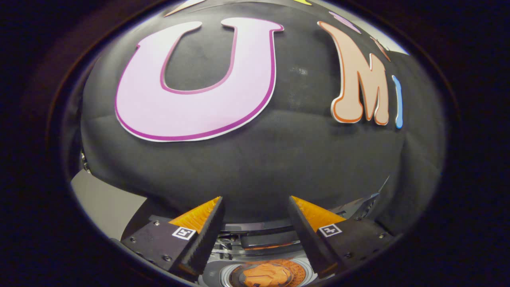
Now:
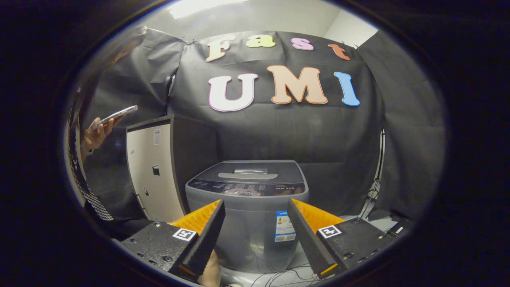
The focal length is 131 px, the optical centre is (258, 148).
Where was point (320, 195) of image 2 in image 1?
hidden
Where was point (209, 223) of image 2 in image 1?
on the gripper
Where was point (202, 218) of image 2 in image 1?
on the gripper
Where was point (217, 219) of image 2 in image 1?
on the gripper
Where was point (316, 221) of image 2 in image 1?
on the gripper
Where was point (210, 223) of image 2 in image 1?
on the gripper
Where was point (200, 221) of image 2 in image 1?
on the gripper
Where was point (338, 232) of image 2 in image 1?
on the gripper
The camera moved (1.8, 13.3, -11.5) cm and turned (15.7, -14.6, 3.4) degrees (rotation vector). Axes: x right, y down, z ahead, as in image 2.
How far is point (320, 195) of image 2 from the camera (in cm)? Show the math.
In image 1: hidden, so can't triangulate
Estimated depth ≈ 40.9 cm
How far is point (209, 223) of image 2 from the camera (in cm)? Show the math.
In image 1: it moves with the camera, so can't triangulate
Estimated depth ≈ 8.3 cm
